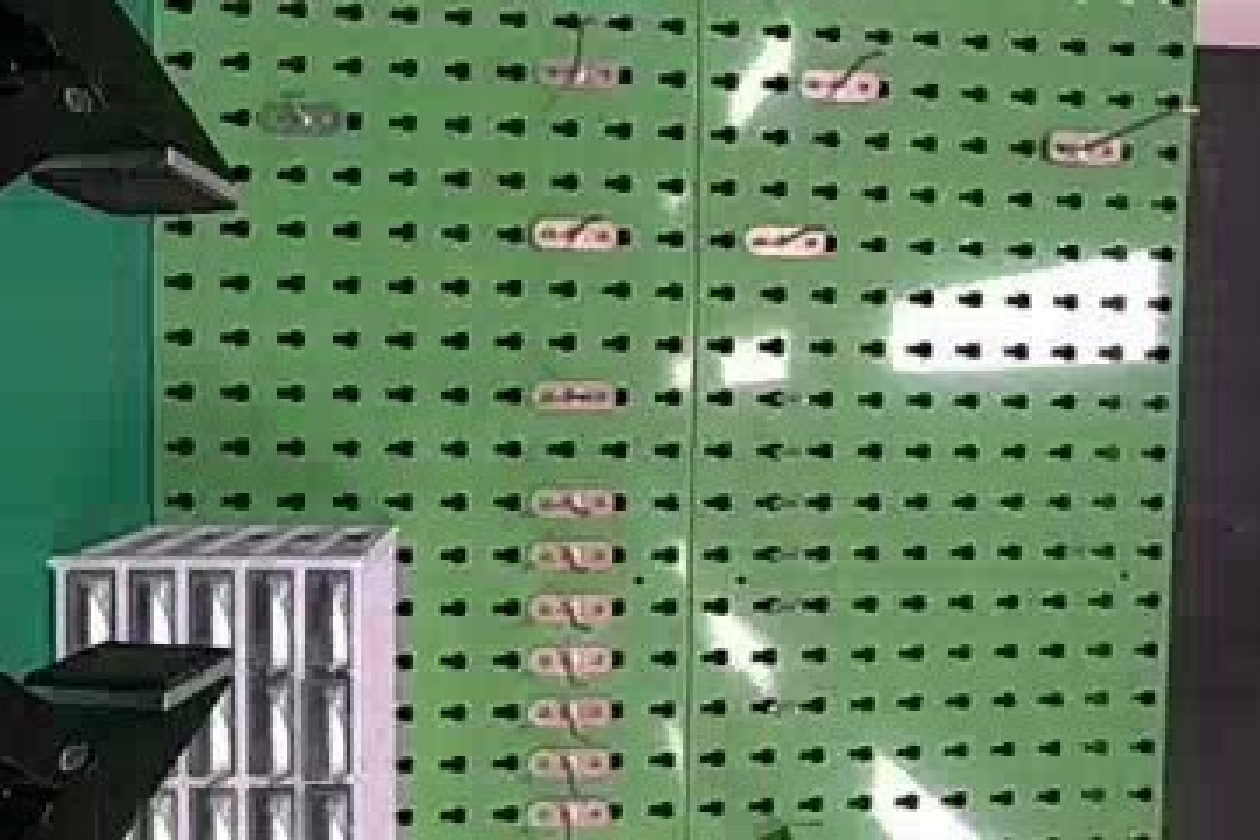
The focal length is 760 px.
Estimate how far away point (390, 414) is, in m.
0.692
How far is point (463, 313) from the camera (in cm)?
69.4
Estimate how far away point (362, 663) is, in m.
0.554
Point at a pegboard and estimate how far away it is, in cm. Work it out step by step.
Position in the image: (866, 432)
Edges: (159, 420), (1174, 420)
Apparent size = 1174 - 159 = 1015 px
True size ~ 97.5 cm
Distance from the camera = focal length * true size / apparent size = 760 * 97.5 / 1015 = 73.0 cm
